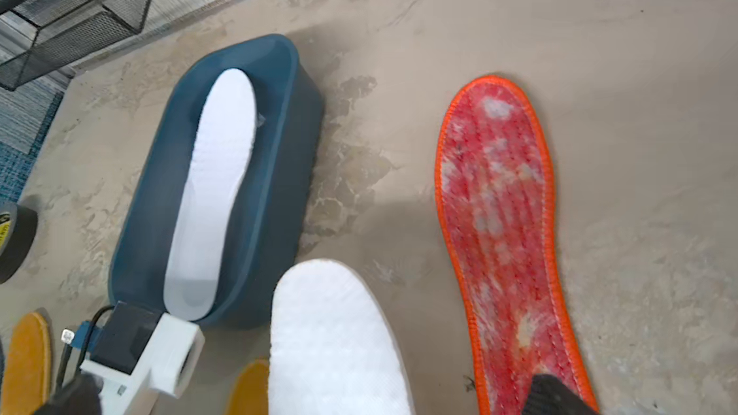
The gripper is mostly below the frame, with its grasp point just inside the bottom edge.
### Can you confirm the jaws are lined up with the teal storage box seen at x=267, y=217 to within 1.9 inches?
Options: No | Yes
No

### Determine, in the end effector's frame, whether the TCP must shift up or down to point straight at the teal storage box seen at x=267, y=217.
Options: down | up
down

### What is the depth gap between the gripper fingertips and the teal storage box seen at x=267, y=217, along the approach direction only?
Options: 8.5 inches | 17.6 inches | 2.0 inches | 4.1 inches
8.5 inches

